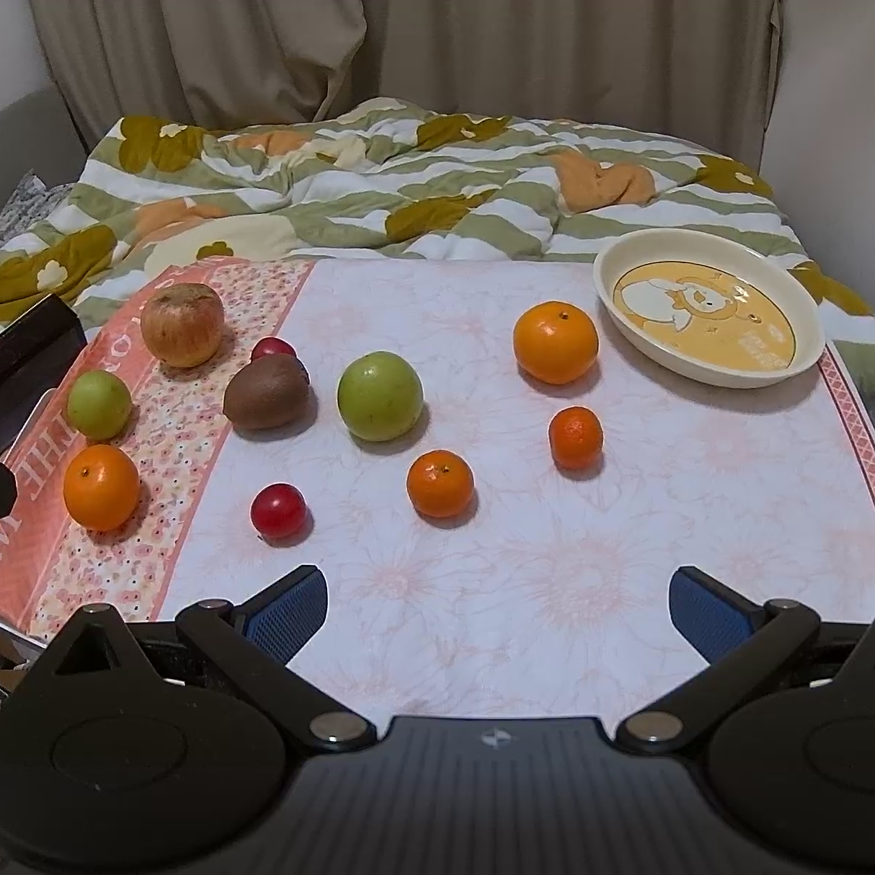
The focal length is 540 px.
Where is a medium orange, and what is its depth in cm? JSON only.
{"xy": [556, 339], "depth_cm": 34.5}
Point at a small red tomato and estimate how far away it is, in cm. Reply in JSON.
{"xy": [280, 509], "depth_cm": 28.3}
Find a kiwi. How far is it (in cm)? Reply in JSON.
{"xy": [268, 395], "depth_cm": 32.3}
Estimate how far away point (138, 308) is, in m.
0.422
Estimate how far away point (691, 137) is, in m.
1.352
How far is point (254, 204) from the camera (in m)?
0.915
